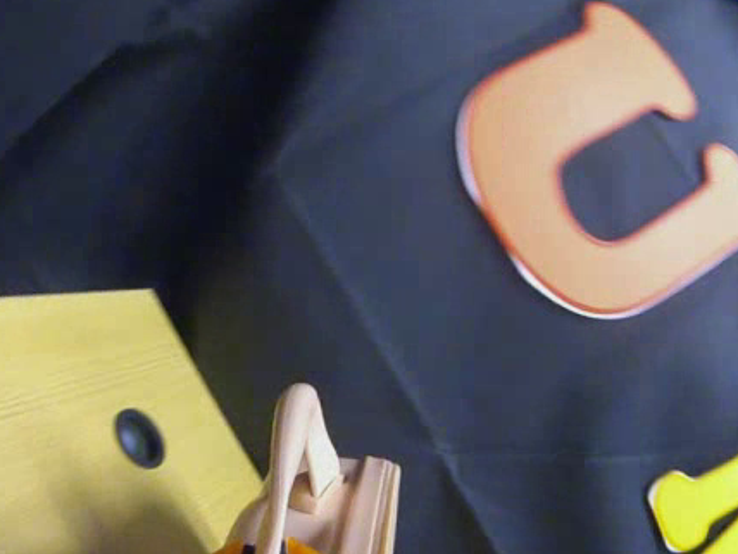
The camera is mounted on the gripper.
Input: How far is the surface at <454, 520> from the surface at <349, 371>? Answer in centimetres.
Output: 19.1 centimetres.
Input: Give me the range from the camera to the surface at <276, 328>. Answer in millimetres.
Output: 476 millimetres.
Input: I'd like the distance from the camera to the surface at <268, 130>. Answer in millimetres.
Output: 473 millimetres.
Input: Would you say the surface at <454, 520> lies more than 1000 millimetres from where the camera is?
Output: No.
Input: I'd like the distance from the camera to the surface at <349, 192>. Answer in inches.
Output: 18.5 inches.
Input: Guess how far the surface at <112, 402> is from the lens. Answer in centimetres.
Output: 34.6 centimetres.
